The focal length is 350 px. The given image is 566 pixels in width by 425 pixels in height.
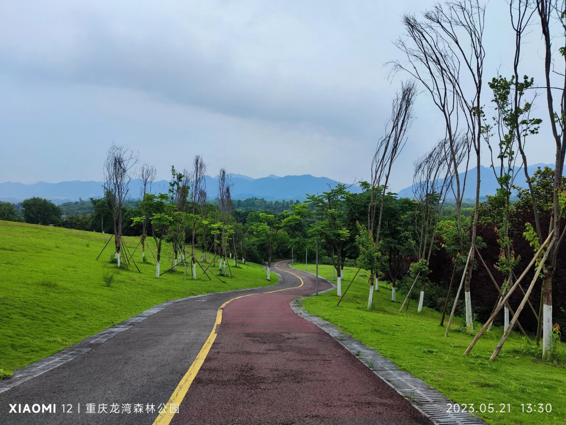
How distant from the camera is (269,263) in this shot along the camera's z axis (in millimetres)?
43391

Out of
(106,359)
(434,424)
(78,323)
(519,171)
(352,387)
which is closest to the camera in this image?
(434,424)

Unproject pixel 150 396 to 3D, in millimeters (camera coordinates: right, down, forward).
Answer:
(-1877, 2612, 4965)

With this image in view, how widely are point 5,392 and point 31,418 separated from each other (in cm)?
124

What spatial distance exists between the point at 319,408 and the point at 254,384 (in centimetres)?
125

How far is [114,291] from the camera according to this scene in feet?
59.7

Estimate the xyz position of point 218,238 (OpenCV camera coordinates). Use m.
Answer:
(-10.09, 4.06, 54.68)

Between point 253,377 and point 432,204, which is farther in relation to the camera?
point 432,204

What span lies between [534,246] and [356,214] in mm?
19074

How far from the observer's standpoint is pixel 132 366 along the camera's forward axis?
6.43 meters

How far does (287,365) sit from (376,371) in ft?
5.43

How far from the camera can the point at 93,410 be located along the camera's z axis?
4.55 m

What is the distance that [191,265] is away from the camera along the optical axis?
126 ft

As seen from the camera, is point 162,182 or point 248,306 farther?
point 162,182

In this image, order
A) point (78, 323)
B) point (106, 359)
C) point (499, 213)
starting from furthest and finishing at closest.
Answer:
point (499, 213)
point (78, 323)
point (106, 359)

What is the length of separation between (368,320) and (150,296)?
12176 millimetres

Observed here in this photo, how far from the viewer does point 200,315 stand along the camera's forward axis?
13.4 meters

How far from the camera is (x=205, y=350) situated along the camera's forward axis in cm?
768

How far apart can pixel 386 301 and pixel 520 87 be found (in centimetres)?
2229

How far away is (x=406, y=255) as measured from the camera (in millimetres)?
33584

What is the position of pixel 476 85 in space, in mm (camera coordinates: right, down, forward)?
(7621, -4984, 13840)

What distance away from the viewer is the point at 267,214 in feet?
144
